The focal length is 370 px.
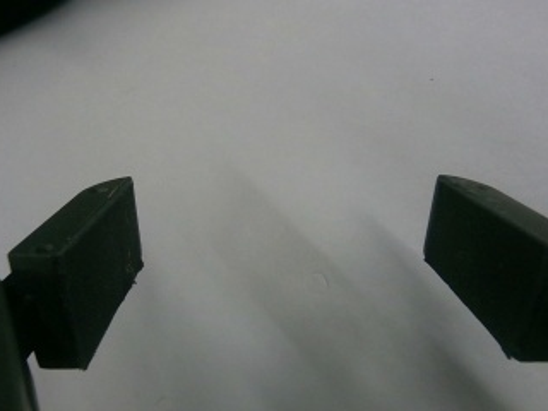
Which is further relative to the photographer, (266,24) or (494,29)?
(266,24)

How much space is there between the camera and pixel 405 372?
0.353 feet

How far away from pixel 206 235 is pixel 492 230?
0.296 ft

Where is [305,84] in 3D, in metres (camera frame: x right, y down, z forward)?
(0.013, -0.050, 0.156)

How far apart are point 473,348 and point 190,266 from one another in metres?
0.091

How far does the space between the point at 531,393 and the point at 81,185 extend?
0.166m

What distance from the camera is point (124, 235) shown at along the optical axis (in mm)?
88

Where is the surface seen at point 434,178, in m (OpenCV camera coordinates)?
(0.055, -0.009, 0.131)

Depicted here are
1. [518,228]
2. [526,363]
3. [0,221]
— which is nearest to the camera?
[518,228]

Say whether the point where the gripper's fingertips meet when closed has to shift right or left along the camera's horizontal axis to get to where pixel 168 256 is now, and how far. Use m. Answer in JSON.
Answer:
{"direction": "left", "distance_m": 0.042}

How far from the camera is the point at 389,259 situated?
12.2cm

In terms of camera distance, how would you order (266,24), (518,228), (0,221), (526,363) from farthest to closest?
1. (266,24)
2. (0,221)
3. (526,363)
4. (518,228)

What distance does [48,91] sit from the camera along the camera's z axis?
177mm

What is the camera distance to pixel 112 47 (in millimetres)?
183

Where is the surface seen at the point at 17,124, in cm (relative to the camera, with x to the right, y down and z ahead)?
(-12.3, -3.9, 17.2)

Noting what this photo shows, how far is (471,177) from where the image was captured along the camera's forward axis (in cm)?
12.8

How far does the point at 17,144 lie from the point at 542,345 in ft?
0.659

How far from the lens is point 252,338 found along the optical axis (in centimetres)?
11.8

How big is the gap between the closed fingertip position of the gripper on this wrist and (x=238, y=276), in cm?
2.8

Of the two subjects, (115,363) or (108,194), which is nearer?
(108,194)

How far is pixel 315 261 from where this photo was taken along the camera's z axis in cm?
12.5

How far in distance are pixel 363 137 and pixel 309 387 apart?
8.8cm

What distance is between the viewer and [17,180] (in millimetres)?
157

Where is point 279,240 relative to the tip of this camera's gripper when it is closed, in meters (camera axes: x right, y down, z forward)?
(-0.001, 0.006, 0.017)

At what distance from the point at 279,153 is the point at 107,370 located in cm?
9.7

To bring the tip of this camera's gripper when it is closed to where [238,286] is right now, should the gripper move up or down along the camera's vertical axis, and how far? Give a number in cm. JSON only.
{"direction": "down", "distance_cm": 2.1}
